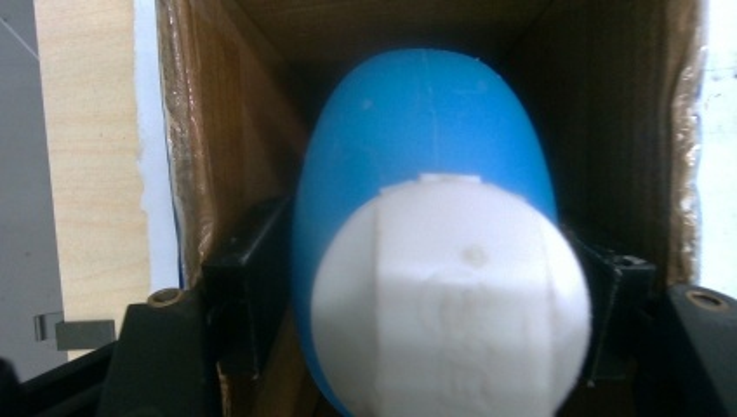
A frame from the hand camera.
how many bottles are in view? There is one bottle.
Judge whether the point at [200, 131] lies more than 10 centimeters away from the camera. no
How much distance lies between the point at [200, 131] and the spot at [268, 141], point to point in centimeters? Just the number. 4.0
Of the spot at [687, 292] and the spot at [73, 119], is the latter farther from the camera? yes
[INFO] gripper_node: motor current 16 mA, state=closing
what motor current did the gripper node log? 16 mA
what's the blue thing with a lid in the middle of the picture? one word Bottle
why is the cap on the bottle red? The cap isn't red, it's white.
